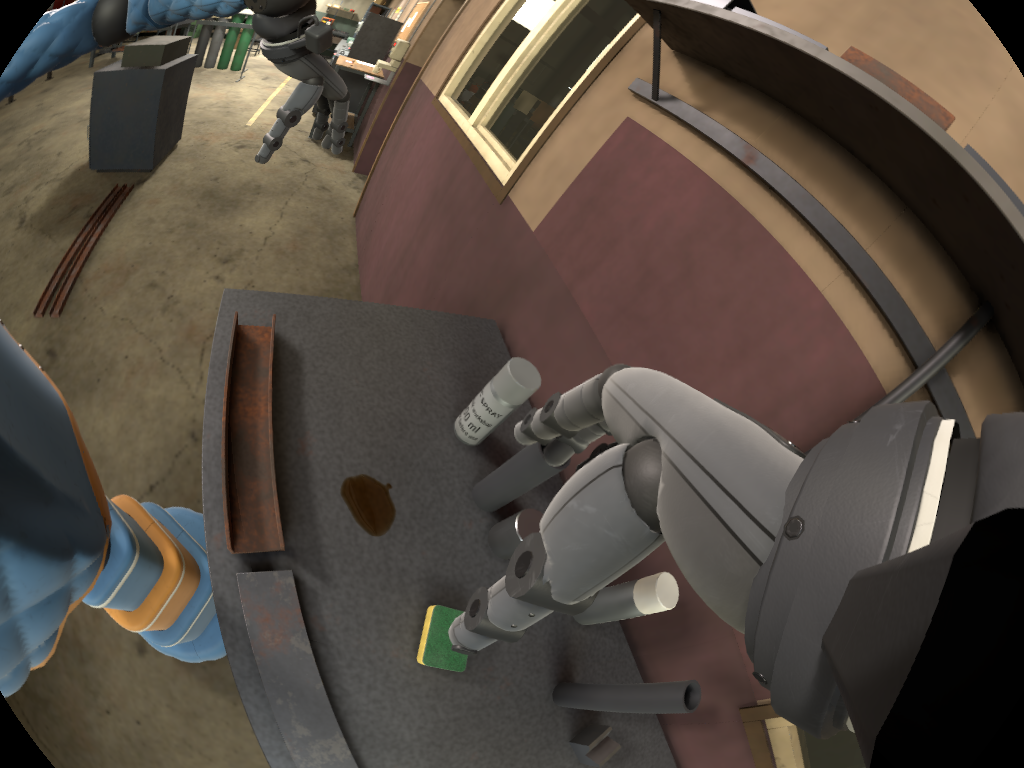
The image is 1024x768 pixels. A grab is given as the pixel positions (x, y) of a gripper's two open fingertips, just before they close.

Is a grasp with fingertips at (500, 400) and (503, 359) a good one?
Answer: Yes

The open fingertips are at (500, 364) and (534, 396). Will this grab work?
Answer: Yes

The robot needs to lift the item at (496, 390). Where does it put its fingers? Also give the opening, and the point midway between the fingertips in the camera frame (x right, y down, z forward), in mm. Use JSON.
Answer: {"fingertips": [[495, 366], [532, 402]], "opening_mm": 83, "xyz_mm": [3, 1, 588]}

